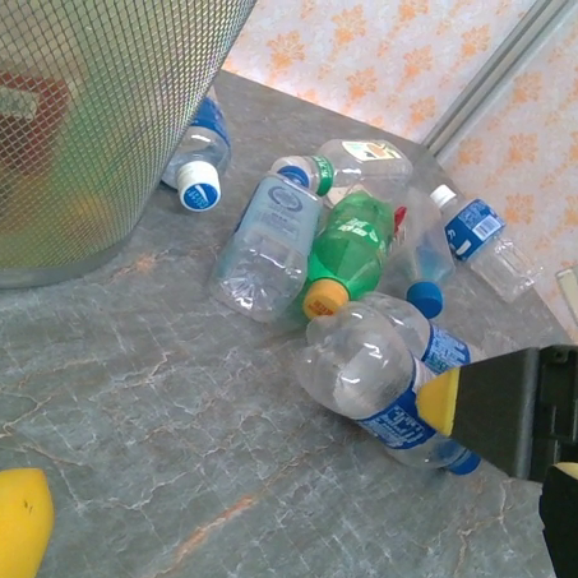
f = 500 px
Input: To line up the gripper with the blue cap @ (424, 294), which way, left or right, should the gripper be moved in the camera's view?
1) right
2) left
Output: 1
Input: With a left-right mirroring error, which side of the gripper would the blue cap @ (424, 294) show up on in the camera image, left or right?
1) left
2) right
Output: 1
